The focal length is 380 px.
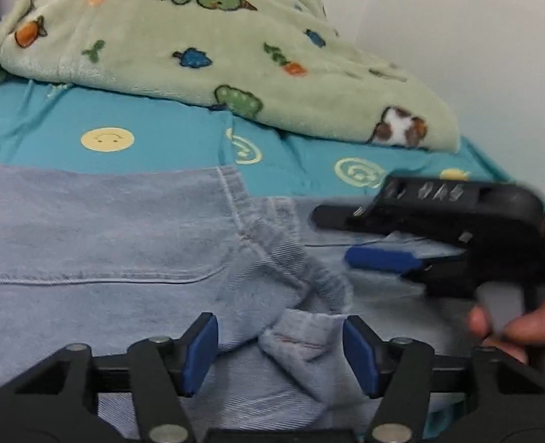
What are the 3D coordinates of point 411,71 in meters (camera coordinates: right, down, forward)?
(0.399, -0.439, 0.989)

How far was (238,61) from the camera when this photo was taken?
549 mm

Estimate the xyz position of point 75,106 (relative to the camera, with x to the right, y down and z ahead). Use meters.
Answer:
(-0.278, -0.163, 0.467)

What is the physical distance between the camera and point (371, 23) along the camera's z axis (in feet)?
3.784

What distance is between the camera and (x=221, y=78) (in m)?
0.529

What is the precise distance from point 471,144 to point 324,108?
1.390 feet

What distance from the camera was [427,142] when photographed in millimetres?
591

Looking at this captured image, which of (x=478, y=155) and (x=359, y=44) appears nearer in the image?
(x=478, y=155)

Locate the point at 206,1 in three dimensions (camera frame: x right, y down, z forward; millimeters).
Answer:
(-115, -382, 572)

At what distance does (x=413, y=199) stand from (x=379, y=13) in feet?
3.903

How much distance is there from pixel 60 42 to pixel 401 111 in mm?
568

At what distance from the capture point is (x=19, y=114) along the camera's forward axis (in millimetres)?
425

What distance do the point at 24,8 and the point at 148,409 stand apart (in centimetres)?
71.8

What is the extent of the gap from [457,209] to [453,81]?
847mm

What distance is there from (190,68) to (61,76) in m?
0.208

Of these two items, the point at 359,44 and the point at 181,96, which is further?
the point at 359,44

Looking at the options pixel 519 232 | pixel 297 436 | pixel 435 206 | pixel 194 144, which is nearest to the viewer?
pixel 297 436

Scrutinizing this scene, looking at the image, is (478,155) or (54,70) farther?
(478,155)

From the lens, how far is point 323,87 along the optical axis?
57.3 centimetres

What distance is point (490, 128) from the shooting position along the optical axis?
2.418 feet

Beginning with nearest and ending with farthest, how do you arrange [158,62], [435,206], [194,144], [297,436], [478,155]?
[297,436] < [435,206] < [194,144] < [158,62] < [478,155]

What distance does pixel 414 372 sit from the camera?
8.1 centimetres

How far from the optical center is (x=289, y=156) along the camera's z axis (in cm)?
51.5
